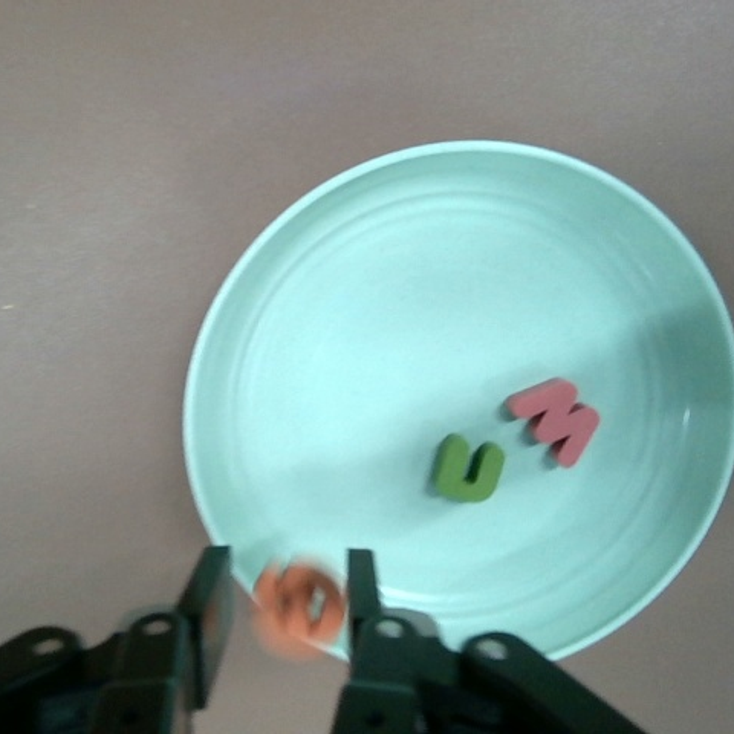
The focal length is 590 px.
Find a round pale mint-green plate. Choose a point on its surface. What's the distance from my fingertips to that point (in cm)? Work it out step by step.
Where the fingertips would meet: at (290, 584), depth: about 16.4 cm
Round pale mint-green plate: at (450, 276), depth: about 22.0 cm
Ahead = object depth - fingertip depth = 22.0 - 16.4 = 5.6 cm
Right of the fingertips: about 5.6 cm
Down from the fingertips: about -9.4 cm
Distance = sqrt(ahead^2 + right^2 + down^2) = sqrt(5.6^2 + 5.6^2 + (-9.4)^2) = 12.3 cm
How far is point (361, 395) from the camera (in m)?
0.229
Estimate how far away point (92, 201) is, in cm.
22.2
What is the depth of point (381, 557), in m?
0.241
